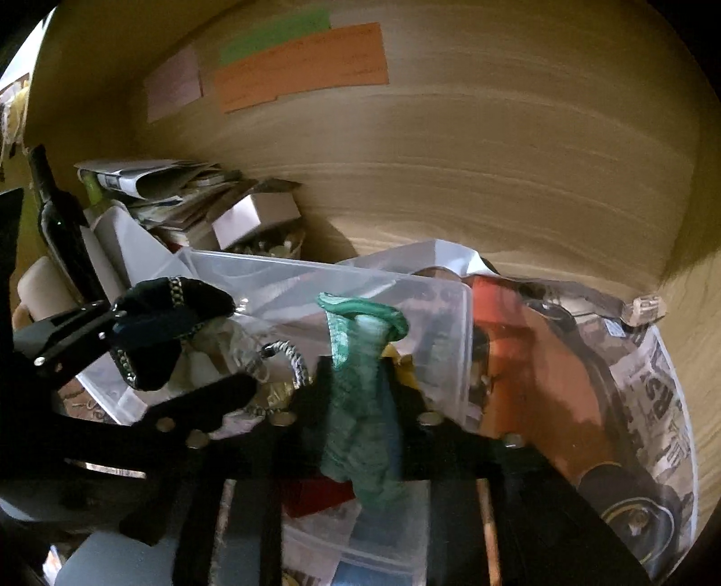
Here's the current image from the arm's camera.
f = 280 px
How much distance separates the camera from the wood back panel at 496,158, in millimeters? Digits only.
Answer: 194
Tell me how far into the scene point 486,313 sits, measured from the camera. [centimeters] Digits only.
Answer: 24.9
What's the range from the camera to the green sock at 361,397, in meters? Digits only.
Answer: 0.112
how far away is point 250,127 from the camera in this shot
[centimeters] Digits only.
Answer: 26.2
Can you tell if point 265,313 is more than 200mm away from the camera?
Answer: Yes.
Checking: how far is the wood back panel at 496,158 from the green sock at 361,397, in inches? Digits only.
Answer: 8.5
